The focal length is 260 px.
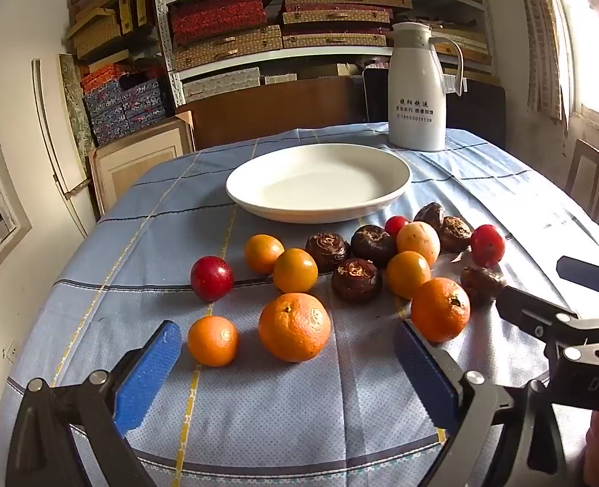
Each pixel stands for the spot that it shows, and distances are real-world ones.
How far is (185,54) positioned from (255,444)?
4.601ft

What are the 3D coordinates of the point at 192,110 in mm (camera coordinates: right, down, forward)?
(-518, -660, 1084)

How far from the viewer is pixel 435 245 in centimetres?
20.8

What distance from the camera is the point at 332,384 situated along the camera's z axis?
14.8 cm

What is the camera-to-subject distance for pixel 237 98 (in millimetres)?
1087

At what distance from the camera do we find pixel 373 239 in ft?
0.759

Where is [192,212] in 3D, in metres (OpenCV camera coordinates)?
(-0.160, -0.048, 0.365)

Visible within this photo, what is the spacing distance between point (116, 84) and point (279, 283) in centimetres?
155.8

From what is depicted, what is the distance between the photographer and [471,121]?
111.8cm

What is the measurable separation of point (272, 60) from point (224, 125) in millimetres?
426

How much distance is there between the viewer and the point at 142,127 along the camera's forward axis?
43.89 inches

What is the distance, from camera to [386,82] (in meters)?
1.021

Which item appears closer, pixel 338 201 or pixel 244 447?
pixel 244 447

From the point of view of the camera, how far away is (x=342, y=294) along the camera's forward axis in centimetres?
19.9

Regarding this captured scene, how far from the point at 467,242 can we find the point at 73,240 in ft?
5.045

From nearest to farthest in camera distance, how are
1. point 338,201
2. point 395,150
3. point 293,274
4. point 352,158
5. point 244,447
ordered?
point 244,447 < point 293,274 < point 338,201 < point 352,158 < point 395,150

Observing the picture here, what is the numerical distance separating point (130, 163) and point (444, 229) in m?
1.387

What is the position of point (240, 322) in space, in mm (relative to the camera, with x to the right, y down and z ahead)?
(-47, 63, 197)

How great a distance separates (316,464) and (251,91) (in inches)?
51.85

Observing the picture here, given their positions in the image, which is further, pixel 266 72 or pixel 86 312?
pixel 266 72

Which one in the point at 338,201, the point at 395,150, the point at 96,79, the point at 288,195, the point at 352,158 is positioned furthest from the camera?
the point at 96,79

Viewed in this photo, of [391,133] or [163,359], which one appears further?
[391,133]

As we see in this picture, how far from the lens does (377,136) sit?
1.931 feet
